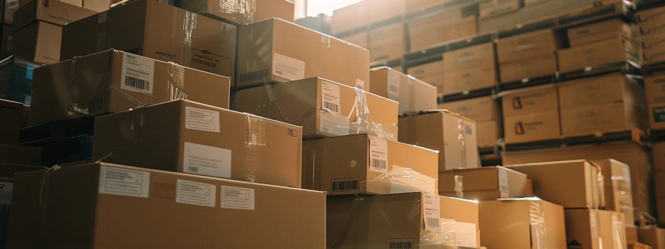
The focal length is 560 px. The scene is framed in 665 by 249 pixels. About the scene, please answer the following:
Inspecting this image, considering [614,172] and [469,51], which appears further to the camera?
[469,51]

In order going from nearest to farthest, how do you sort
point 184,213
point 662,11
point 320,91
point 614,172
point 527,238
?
point 184,213, point 320,91, point 527,238, point 614,172, point 662,11

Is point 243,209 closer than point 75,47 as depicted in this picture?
Yes

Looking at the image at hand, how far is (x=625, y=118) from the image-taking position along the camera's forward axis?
3.94m

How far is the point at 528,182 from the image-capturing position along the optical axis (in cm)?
324

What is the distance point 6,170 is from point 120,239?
1016 mm

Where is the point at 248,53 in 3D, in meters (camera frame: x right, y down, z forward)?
(-0.36, -0.31, 2.44)

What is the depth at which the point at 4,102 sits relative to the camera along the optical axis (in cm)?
220

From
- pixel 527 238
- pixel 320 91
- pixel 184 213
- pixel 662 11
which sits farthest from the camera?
pixel 662 11

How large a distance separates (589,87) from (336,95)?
2614mm

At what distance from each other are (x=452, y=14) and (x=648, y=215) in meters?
2.28

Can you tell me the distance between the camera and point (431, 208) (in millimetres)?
2168

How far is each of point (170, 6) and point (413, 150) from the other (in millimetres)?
1172

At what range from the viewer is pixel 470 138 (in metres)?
3.49

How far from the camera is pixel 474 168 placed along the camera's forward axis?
3000 mm

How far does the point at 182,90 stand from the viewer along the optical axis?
1968 mm

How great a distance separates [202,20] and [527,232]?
6.00 feet

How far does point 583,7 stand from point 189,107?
366cm

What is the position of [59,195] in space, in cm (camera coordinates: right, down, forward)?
(-69, 18, 142)

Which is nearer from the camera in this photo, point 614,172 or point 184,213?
point 184,213

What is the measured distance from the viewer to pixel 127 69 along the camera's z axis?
186 cm

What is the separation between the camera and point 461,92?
15.9ft

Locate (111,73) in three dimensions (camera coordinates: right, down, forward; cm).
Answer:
(-72, -17, 183)
